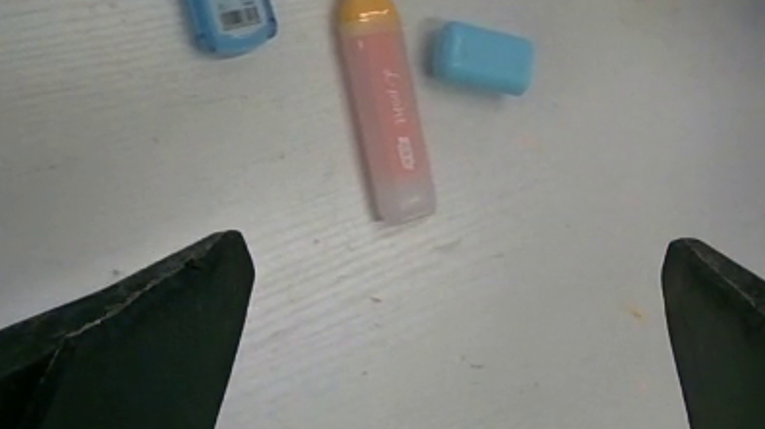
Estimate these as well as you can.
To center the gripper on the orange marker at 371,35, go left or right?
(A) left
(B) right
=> A
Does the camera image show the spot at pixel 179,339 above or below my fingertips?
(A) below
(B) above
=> A
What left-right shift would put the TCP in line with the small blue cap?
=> 4mm right
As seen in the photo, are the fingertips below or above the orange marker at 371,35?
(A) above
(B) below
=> B
